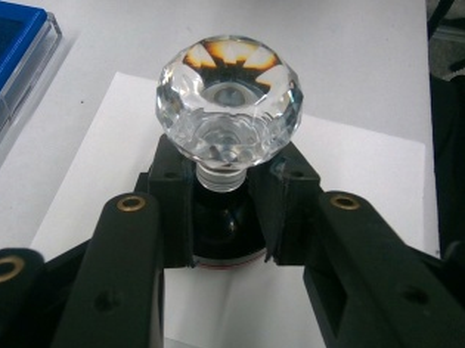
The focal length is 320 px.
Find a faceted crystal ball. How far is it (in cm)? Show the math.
Pixel: (229, 95)
Endpoints: (182, 51), (272, 155)
Apparent size = sqrt((272 - 182)**2 + (155 - 51)**2) = 138 px
Physical size ~ 3.6 cm
Distance from the camera = focal length * physical size / apparent size = 320 * 3.6 / 138 = 8.3 cm
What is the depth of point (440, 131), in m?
0.23
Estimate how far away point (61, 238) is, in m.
0.12
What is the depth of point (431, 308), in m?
0.05
